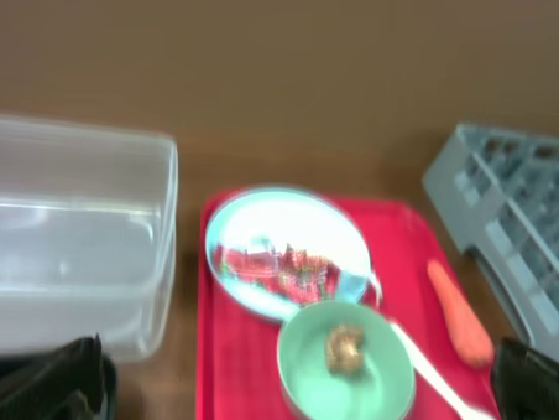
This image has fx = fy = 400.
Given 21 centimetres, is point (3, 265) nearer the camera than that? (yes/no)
no
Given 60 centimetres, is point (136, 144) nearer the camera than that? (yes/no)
yes
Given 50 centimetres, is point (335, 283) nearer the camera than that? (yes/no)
yes
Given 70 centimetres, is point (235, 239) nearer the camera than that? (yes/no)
yes
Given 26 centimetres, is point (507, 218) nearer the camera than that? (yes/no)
no
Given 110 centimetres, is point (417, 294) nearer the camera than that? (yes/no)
yes
